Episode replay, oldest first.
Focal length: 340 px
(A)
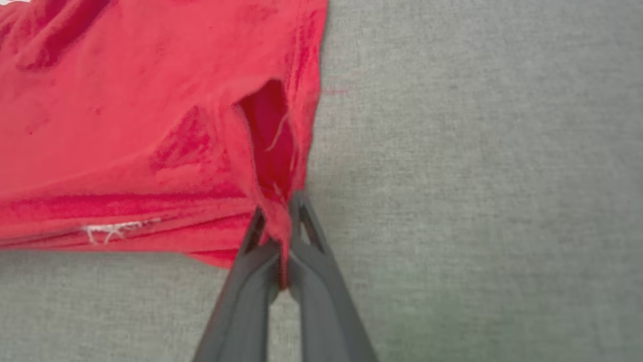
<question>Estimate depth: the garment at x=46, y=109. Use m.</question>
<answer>0.205</answer>
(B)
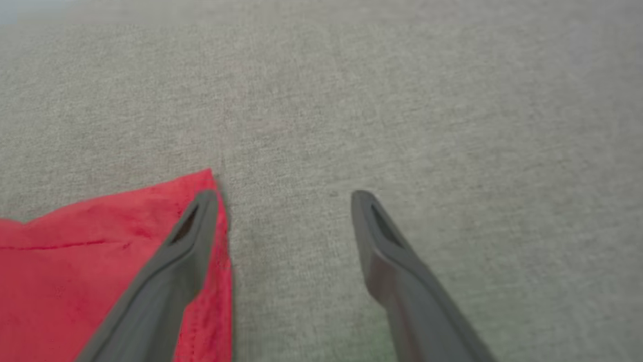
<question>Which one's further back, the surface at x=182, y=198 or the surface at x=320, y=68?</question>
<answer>surface at x=320, y=68</answer>
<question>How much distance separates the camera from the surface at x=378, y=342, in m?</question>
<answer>0.113</answer>
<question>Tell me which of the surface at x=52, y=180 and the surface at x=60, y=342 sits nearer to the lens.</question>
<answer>surface at x=60, y=342</answer>
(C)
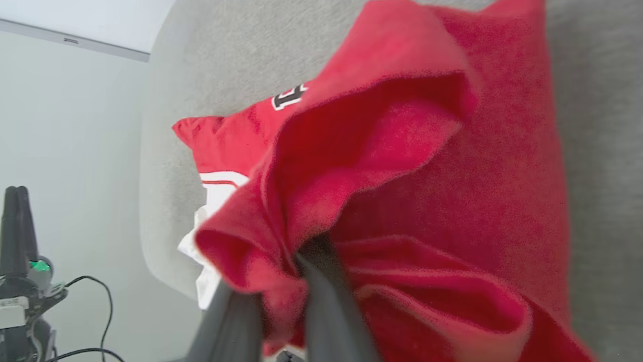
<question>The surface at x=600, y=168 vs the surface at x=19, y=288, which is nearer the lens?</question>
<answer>surface at x=600, y=168</answer>
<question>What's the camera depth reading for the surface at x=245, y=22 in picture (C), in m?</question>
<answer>0.327</answer>
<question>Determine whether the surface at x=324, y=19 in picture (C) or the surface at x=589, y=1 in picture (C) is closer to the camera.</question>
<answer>surface at x=589, y=1 in picture (C)</answer>
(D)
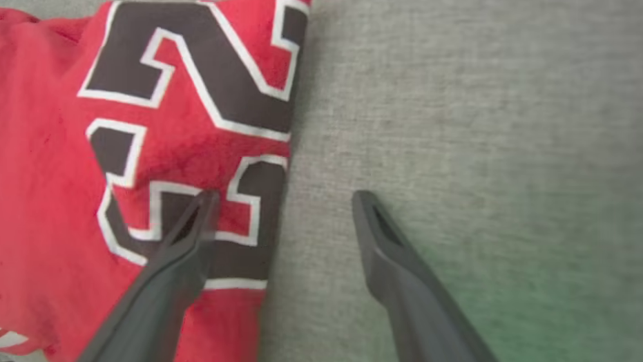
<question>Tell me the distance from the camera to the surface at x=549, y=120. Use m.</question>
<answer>0.091</answer>
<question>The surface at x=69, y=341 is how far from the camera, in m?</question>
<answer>0.114</answer>
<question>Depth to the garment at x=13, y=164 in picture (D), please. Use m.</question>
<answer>0.118</answer>
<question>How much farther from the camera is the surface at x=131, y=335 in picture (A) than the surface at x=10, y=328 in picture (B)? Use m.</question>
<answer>0.026</answer>
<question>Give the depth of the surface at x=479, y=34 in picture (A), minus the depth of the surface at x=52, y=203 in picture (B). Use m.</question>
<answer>0.046</answer>
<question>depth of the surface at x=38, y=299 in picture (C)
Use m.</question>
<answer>0.281</answer>
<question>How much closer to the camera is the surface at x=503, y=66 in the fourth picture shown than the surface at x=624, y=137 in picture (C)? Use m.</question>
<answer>0.027</answer>
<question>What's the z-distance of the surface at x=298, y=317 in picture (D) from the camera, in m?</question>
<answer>0.109</answer>
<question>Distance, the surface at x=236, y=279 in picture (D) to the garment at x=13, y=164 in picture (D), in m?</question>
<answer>0.104</answer>
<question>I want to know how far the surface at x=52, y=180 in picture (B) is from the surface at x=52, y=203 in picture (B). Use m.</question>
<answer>0.016</answer>
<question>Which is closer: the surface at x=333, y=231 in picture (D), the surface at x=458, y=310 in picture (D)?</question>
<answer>surface at x=458, y=310 in picture (D)</answer>
